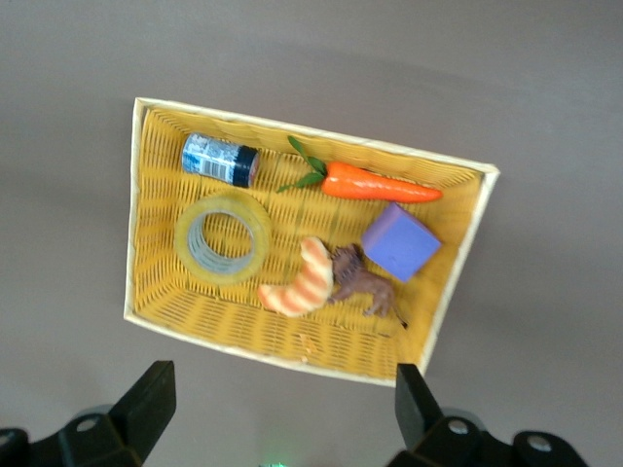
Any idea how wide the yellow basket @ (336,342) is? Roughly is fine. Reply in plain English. The breadth of the yellow basket @ (336,342) is about 0.38 m.
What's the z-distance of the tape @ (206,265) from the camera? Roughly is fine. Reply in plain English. The camera sees the tape @ (206,265) at a depth of 0.47 m.
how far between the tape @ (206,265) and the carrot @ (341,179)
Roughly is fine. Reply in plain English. The actual distance between the tape @ (206,265) and the carrot @ (341,179) is close to 0.20 m.
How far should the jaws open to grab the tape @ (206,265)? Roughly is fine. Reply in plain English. Width-wise, the tape @ (206,265) comes in at 0.12 m.
